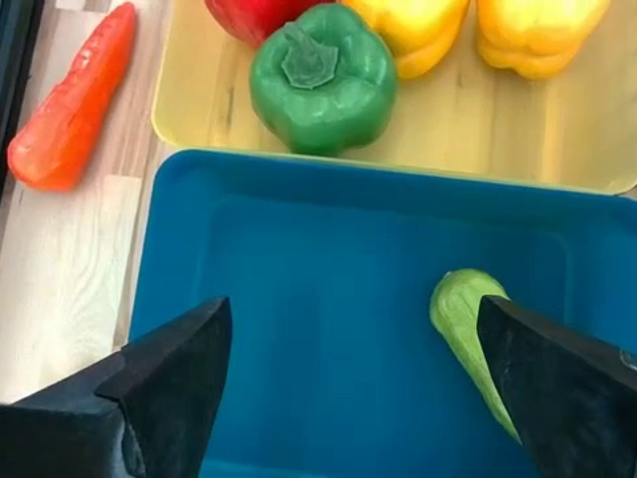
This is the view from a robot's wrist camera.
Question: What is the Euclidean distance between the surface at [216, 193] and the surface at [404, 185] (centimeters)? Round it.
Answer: About 12 cm, straight-line.

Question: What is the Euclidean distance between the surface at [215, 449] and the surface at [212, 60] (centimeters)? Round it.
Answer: About 26 cm, straight-line.

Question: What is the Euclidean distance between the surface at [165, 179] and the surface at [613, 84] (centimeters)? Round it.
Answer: About 26 cm, straight-line.

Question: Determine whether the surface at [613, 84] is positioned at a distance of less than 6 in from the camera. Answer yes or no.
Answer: no

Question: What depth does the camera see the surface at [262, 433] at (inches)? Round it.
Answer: The depth is 10 in.

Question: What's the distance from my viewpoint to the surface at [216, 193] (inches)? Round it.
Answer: Roughly 11 in from the viewpoint.

